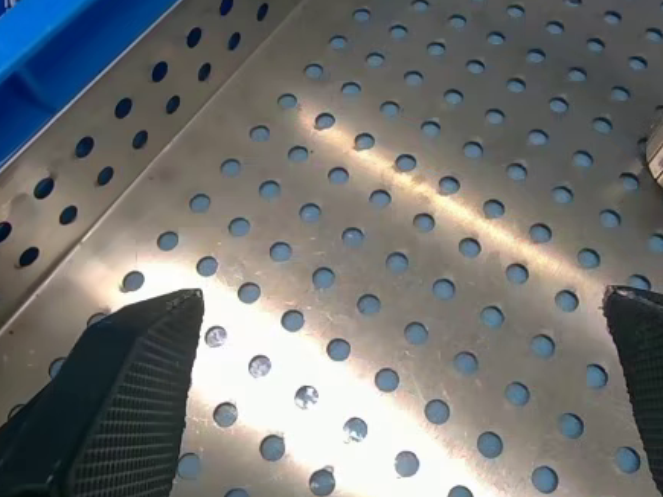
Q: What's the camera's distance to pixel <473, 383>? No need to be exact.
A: 18 cm.
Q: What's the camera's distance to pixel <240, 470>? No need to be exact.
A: 17 cm.
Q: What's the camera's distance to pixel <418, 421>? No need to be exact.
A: 17 cm.
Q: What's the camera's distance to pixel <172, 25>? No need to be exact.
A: 18 cm.
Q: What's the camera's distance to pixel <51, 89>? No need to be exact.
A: 16 cm.
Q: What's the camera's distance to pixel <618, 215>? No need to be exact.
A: 20 cm.
